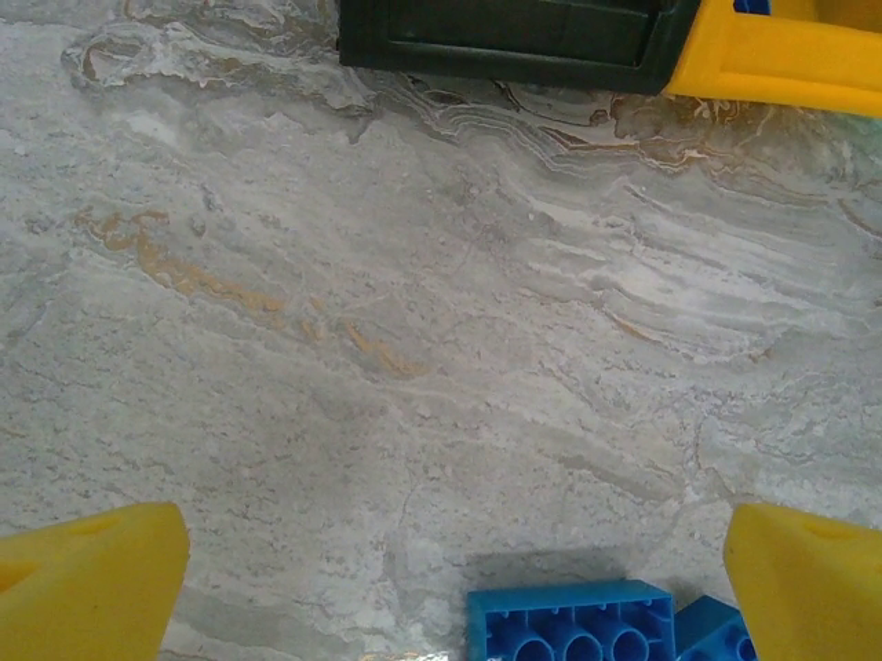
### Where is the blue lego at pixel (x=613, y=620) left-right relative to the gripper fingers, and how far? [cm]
5.2 cm to the right

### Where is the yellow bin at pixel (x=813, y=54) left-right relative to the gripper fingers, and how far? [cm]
13.5 cm to the right

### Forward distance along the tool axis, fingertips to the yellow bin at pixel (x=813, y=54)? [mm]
161 mm

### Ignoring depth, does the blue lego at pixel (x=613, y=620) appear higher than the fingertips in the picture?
no

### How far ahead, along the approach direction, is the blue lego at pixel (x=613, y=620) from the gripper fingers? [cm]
4.8 cm

